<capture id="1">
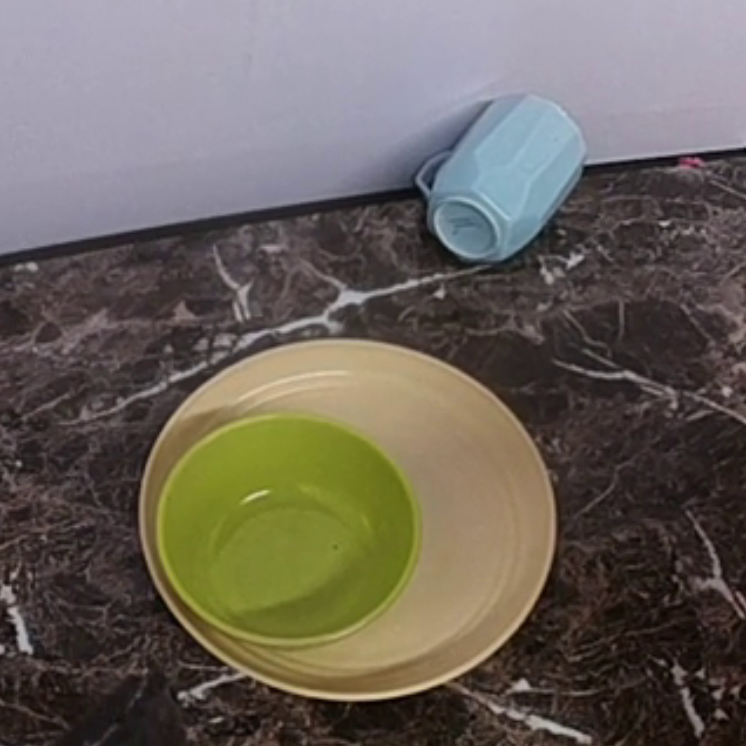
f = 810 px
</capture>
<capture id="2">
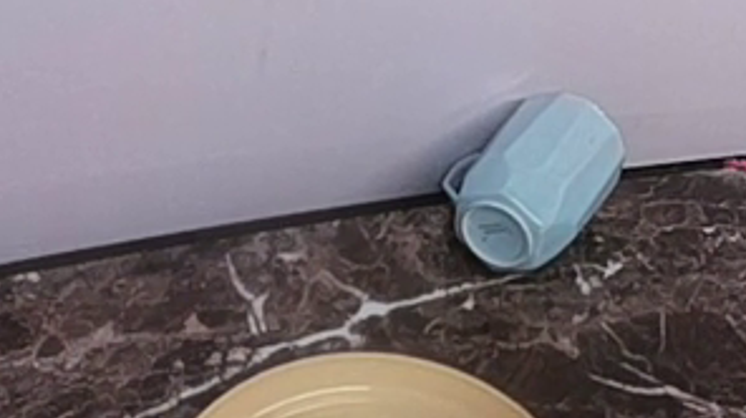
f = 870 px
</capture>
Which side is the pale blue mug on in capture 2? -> right
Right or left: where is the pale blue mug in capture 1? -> right
